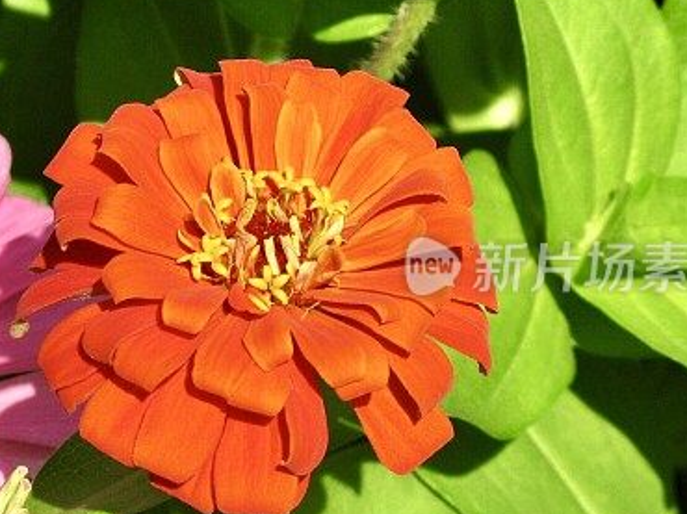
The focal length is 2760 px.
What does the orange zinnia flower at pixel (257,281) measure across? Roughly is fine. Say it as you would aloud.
Four centimetres

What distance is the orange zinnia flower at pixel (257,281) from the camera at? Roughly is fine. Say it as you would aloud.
Twenty-six centimetres

